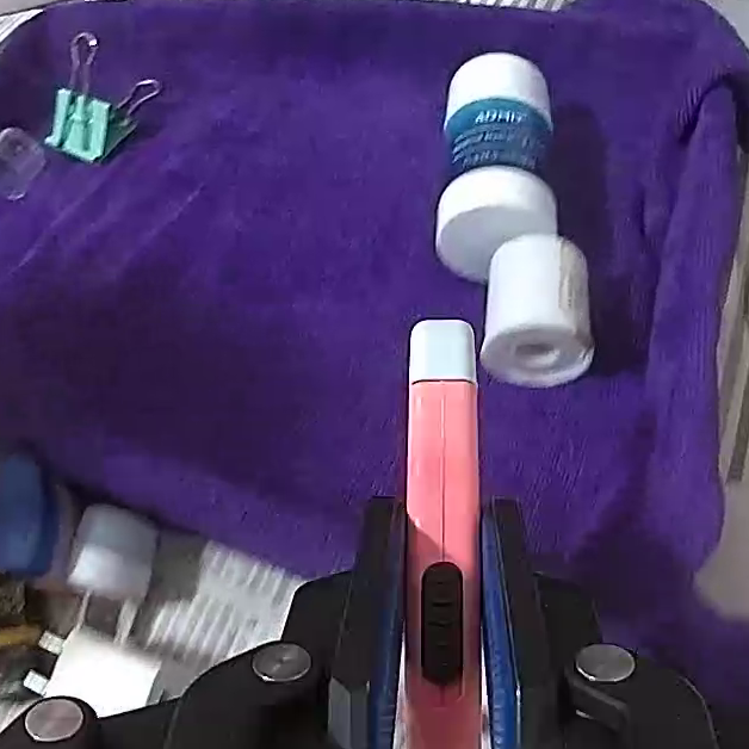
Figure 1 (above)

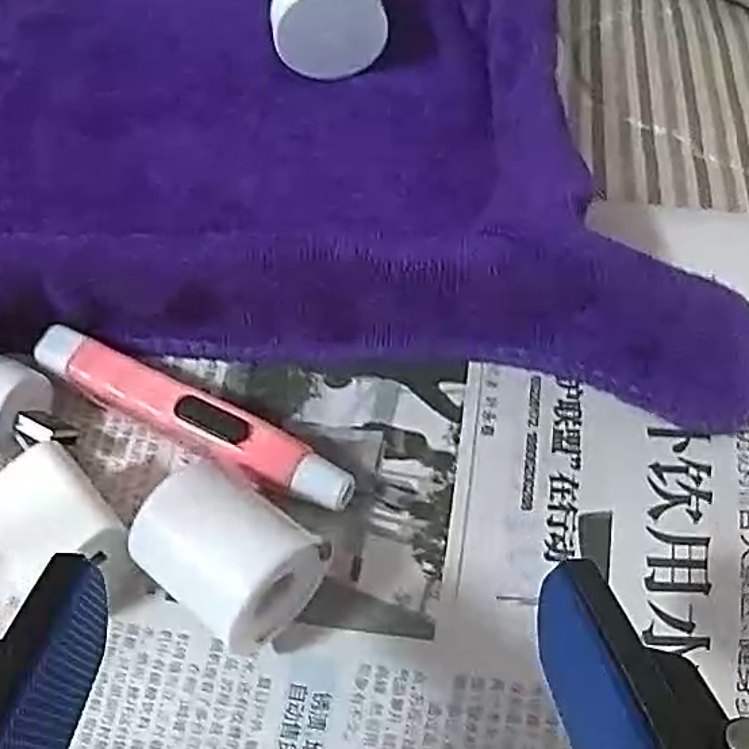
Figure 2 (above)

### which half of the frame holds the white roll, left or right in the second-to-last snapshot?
Right.

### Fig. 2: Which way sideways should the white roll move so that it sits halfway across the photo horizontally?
Right.

